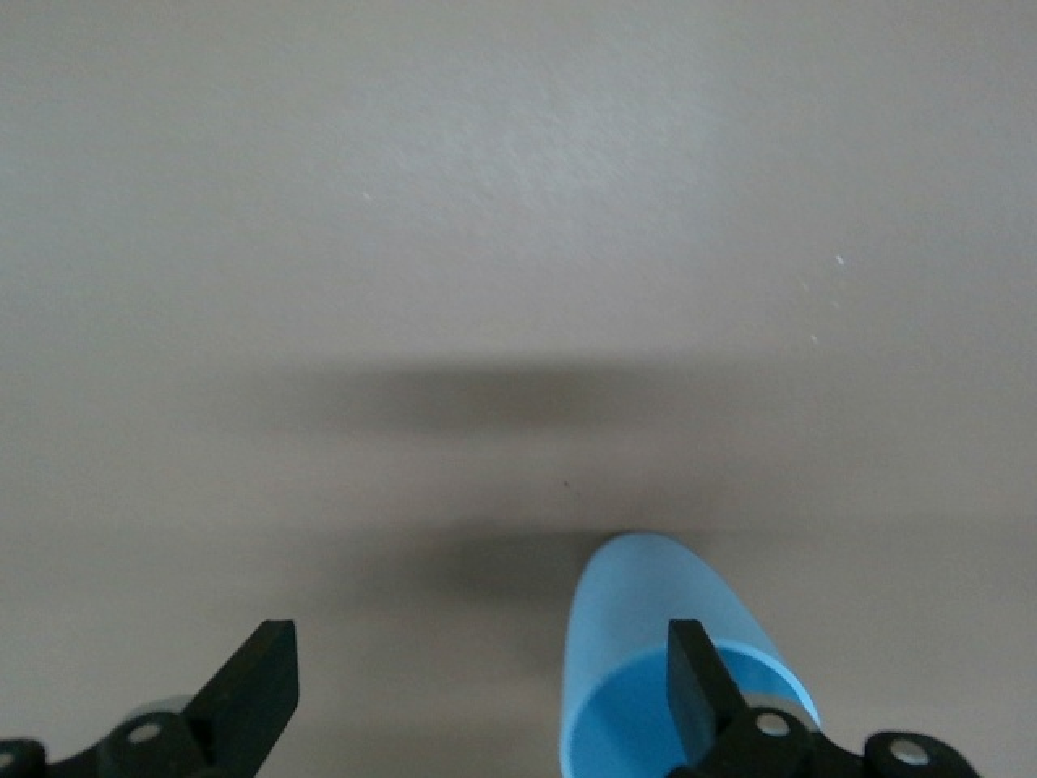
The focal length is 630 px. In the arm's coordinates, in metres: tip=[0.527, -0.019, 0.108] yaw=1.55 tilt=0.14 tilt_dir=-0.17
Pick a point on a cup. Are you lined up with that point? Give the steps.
Cup: at (648, 650)
Going straight down, the gripper lands at: (505, 477)
Offset right in the image ≈ 0.045 m
Offset up in the image ≈ -0.017 m
Image right, in the arm's axes = (cos(yaw), sin(yaw)) = (cos(1.55), sin(1.55)) = (0.021, 1.000)
Image up, in the arm's axes = (-sin(yaw), cos(yaw)) = (-1.000, 0.021)
Move = offset right * image right + offset up * image up = 0.045 * (0.021, 1.000) + (-0.017) * (-1.000, 0.021) = (0.018, 0.045) m
Goal = tip + move = (0.527, -0.019) + (0.018, 0.045) = (0.545, 0.026) m
Distance to move = sqrt(0.018^2 + 0.045^2) = 0.048 m
Lined up (within 0.02 m)? 0.048 >= 0.02, so no
